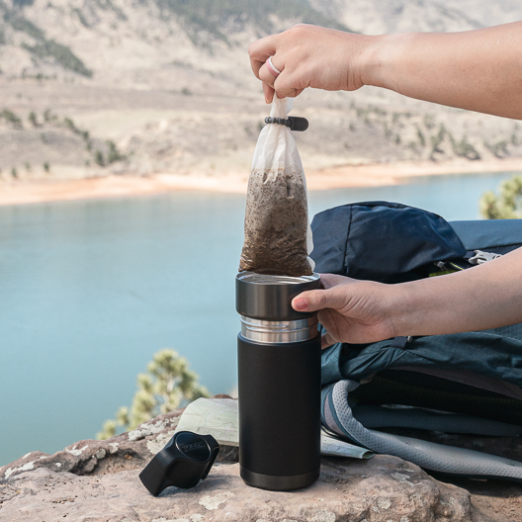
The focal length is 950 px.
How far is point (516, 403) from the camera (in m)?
1.004
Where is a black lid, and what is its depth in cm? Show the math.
Location: (181, 462)
Edge pixels: (143, 484), (216, 440)
Apparent size = sqrt((216 - 143)**2 + (484 - 440)**2) = 85 px
Actual size ~ 7.5 cm
Distance from the camera = focal length * actual size / apparent size = 950 * 7.5 / 85 = 83.8 cm
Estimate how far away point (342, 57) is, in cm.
78.6
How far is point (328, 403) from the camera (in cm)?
96.7
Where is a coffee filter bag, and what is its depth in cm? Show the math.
Location: (277, 205)
Edge pixels: (275, 96), (277, 274)
Apparent size = sqrt((277 - 275)**2 + (274 - 96)**2) = 178 px
Actual size ~ 15.7 cm
Distance from the camera = focal length * actual size / apparent size = 950 * 15.7 / 178 = 83.8 cm
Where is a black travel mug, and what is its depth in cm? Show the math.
Location: (277, 383)
Edge pixels: (273, 276), (283, 489)
Apparent size = sqrt((283 - 273)**2 + (489 - 276)**2) = 213 px
Actual size ~ 18.7 cm
Distance from the camera = focal length * actual size / apparent size = 950 * 18.7 / 213 = 83.4 cm
